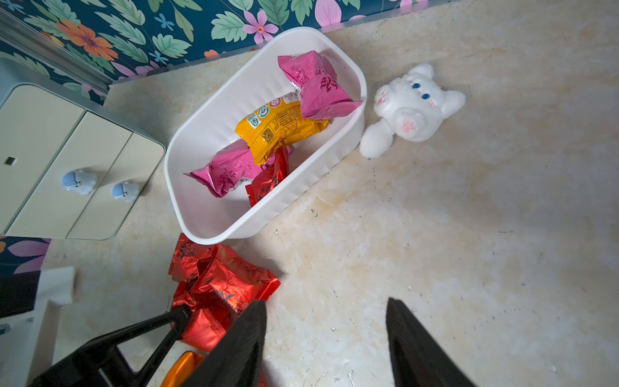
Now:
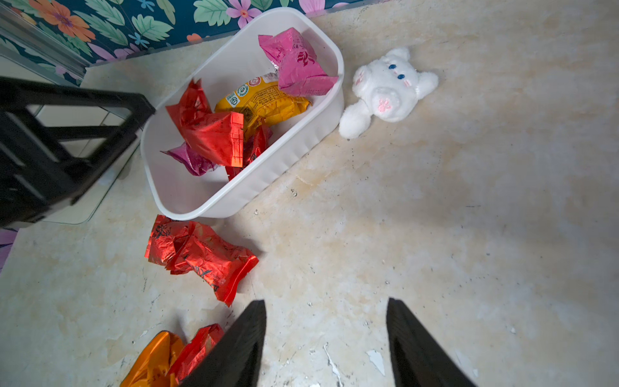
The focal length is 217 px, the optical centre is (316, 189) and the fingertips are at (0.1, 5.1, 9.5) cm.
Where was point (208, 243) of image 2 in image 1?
[230, 265]
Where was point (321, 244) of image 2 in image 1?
[343, 267]
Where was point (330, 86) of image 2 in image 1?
[353, 109]
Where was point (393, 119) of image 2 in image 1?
[417, 139]
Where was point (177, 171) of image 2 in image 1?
[200, 193]
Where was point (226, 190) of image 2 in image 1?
[249, 216]
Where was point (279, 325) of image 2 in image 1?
[302, 349]
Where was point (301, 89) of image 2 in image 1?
[324, 114]
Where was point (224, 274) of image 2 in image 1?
[247, 298]
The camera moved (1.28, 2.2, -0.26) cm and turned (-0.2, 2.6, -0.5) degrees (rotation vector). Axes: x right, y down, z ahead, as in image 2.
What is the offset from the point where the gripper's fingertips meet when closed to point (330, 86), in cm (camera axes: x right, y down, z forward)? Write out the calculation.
Same point in image 1: (353, 109)
Lens distortion: small, but non-square pixels can throw off triangulation
Depth: about 20.8 cm
Right of the camera: about 1.4 cm
Down from the camera: about -9.2 cm
Offset = (right, down, depth) - fingertips = (1.4, -9.2, 20.8) - (0.1, 5.1, 9.5) = (1.3, -14.3, 11.3) cm
Would closing now pinch that exact spot? no
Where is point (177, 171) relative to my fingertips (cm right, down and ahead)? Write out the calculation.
Same point in image 1: (200, 193)
Lens distortion: small, but non-square pixels can throw off triangulation
Depth: about 27.6 cm
Right of the camera: about -17.7 cm
Down from the camera: about -2.1 cm
Offset = (right, down, depth) - fingertips = (-17.7, -2.1, 27.6) - (0.1, 5.1, 9.5) = (-17.8, -7.2, 18.1) cm
Would closing now pinch that exact spot? no
